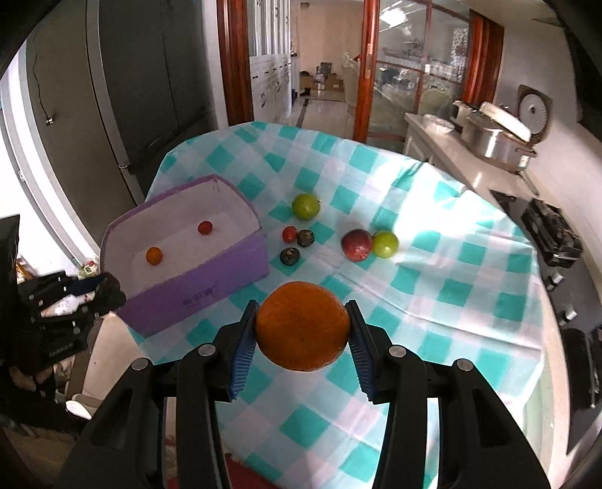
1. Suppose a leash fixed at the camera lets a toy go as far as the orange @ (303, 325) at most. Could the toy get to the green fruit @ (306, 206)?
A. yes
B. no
B. no
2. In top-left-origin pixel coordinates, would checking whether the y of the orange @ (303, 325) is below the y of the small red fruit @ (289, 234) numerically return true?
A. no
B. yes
A. no
